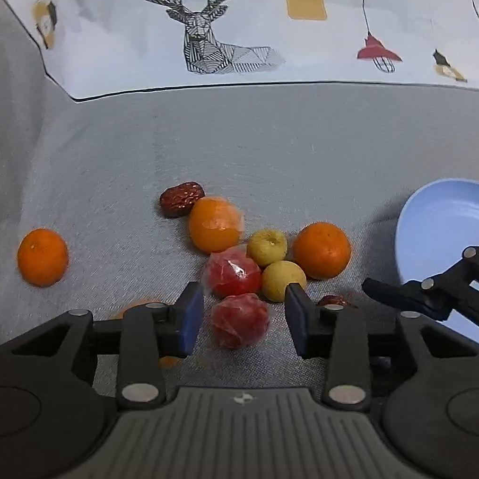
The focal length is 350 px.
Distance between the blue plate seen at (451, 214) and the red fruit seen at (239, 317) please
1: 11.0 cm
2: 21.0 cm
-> 2: 21.0 cm
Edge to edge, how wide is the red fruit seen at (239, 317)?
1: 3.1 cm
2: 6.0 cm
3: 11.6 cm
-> 1: 3.1 cm
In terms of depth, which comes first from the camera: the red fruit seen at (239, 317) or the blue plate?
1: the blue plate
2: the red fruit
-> 2: the red fruit
